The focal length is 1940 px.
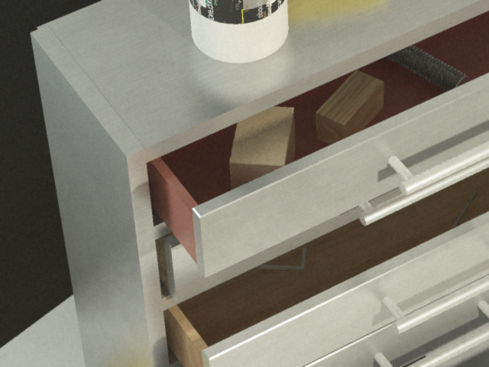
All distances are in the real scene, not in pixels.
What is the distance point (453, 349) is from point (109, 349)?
30.4cm

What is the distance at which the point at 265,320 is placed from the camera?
1.565 meters

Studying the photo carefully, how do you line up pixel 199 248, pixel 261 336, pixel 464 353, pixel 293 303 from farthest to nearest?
pixel 464 353 → pixel 293 303 → pixel 261 336 → pixel 199 248

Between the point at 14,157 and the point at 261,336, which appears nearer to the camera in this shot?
the point at 261,336

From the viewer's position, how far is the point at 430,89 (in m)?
1.587

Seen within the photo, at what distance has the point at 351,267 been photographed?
1.687 metres

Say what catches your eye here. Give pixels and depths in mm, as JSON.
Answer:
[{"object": "box", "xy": [262, 144], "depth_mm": 1484}, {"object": "hex key", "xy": [287, 267], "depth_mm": 1685}]

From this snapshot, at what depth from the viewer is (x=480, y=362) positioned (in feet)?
5.995

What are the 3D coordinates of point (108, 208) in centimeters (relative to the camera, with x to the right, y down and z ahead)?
(-10.7, 2.0, 153.4)

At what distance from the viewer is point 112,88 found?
1.483 m

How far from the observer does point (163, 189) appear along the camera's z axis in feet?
4.821

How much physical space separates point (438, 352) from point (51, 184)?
0.507 meters

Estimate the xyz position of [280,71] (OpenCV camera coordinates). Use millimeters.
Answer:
(28, -86, 1488)

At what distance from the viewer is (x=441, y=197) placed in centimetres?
173.9

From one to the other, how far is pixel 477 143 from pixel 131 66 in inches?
11.04

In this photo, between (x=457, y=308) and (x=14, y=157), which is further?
(x=14, y=157)

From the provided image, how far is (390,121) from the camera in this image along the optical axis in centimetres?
147.0

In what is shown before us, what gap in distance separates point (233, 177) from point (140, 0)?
17.4 centimetres
